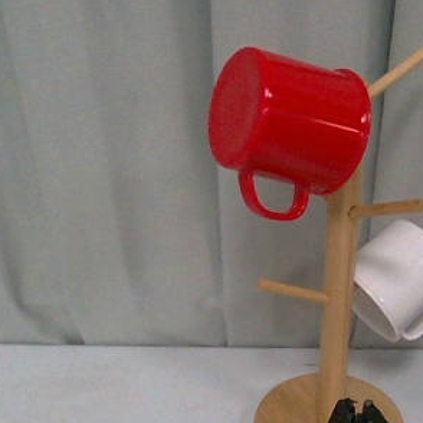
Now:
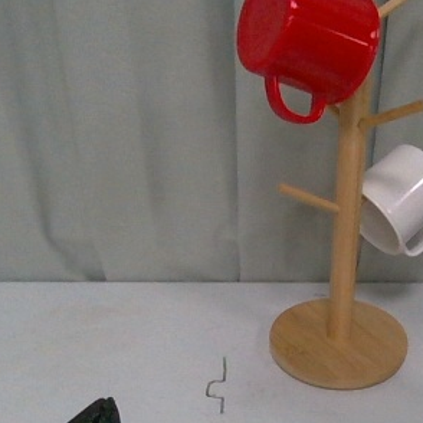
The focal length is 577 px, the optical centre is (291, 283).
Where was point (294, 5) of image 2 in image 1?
[269, 94]
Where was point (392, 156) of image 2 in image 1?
[388, 233]
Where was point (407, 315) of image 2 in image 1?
[406, 393]
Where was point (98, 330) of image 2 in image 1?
[70, 408]
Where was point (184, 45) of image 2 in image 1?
[160, 111]
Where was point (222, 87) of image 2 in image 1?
[202, 153]
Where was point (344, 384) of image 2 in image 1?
out of view
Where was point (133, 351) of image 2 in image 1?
out of view
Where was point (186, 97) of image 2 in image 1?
[162, 164]
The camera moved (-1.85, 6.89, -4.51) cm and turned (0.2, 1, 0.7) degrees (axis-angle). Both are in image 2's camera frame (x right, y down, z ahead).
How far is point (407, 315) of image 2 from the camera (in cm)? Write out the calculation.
Same point in image 1: (406, 393)
Lens distortion: small
Without the rotation = (406, 393) rotated by (-0.2, -1, -0.7) degrees = (397, 393)
Shift in y = 393 - 315 = 78 px
Pixels from centre = 393 - 283 = 110 px
Depth = (focal length * move down - pixels from centre * move ahead) / shift = (577 * 6.89 - 110 * (-4.51)) / 78 = (3975.53 - (-496.1)) / 78 = 4471.63 / 78 = 57.3 cm
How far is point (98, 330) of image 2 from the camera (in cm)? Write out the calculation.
Same point in image 1: (70, 408)
Lens distortion: small
Without the rotation = (70, 408) rotated by (-0.2, -1, -0.7) degrees = (60, 414)
Shift in y = 414 - 330 = 84 px
Pixels from centre = 414 - 283 = 131 px
Depth = (focal length * move down - pixels from centre * move ahead) / shift = (577 * 6.89 - 131 * (-4.51)) / 84 = (3975.53 - (-590.81)) / 84 = 4566.34 / 84 = 54.4 cm
